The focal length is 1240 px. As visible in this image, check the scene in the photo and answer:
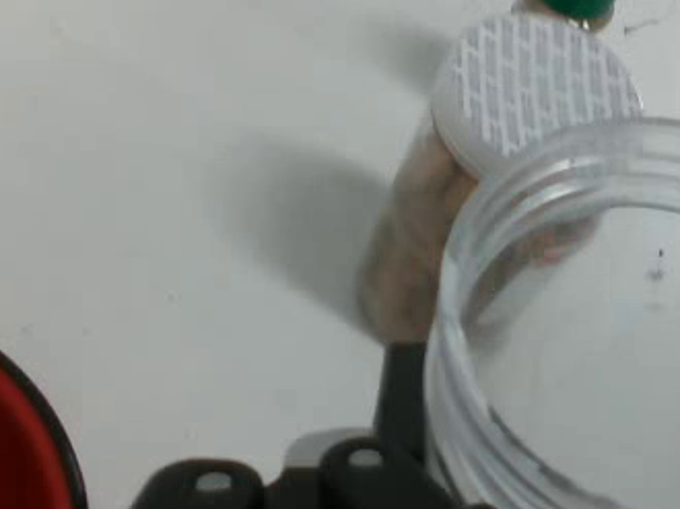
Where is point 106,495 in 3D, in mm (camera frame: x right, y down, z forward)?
(-74, 77, 402)

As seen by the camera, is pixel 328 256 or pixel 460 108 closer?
pixel 460 108

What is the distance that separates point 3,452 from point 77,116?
0.17m

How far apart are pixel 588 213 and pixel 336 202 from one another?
0.981ft

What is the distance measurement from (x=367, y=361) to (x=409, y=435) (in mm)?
295

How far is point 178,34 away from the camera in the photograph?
0.52 m

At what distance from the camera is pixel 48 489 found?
336 mm

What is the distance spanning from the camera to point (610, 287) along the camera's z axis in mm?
195

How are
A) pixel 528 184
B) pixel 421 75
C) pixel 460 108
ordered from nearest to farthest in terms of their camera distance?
pixel 528 184, pixel 460 108, pixel 421 75

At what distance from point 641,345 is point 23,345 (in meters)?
0.28

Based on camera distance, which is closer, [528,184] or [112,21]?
[528,184]

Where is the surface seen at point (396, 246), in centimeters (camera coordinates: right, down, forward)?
(1.9, -0.3, 42.4)

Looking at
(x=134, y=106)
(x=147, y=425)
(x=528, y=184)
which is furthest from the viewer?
(x=134, y=106)

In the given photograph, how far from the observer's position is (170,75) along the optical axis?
505 millimetres

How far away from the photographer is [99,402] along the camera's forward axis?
16.52 inches

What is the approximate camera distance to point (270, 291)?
45.9 centimetres

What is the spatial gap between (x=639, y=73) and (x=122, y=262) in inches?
10.38

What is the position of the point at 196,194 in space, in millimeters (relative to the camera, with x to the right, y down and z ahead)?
(-54, -23, 475)

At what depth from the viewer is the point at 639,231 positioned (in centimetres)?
19.4

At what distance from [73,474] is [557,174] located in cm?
19.5

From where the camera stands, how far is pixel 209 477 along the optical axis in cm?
14.2

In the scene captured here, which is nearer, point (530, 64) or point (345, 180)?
point (530, 64)

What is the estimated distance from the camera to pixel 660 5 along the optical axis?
60.5cm
